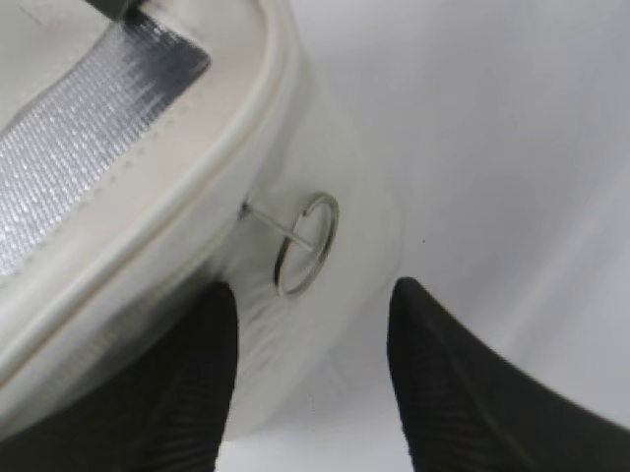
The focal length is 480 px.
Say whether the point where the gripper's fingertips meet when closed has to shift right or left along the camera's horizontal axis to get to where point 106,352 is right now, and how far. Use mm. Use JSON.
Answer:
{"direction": "left", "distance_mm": 36}

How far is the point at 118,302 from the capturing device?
0.08 meters

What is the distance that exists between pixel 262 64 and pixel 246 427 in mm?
160

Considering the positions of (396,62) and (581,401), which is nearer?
(581,401)

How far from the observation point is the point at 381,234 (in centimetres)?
19.3

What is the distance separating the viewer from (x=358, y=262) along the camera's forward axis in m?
0.18

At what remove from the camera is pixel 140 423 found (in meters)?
0.07

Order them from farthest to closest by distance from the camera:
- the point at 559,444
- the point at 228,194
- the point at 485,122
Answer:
the point at 485,122 > the point at 228,194 > the point at 559,444

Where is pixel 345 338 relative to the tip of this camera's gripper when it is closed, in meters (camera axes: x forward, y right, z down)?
(0.073, 0.012, 0.023)

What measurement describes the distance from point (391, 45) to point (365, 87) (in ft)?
0.07

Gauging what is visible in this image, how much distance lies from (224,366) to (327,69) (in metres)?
0.17

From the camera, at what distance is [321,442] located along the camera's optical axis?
0.19 m

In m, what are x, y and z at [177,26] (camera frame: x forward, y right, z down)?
(0.085, -0.024, -0.034)

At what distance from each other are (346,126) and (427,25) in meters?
0.06

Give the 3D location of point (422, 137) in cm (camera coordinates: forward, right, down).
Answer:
(20.7, 4.5, -3.5)

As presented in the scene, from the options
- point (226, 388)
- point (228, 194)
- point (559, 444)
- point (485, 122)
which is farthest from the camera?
point (485, 122)

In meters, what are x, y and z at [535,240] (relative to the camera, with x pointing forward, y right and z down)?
(0.179, 0.080, 0.008)

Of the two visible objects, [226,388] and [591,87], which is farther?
[591,87]

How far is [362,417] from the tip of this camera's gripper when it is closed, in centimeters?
8.2

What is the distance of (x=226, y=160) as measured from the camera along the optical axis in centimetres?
7.5

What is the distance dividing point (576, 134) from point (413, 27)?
88 mm

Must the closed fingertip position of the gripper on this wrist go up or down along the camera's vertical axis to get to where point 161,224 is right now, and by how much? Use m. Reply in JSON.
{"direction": "up", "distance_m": 0.024}

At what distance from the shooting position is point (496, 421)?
6.5cm

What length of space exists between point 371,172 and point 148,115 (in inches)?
5.53

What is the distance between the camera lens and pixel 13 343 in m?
0.08

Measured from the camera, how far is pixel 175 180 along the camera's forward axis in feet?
0.24

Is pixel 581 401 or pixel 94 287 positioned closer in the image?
pixel 94 287
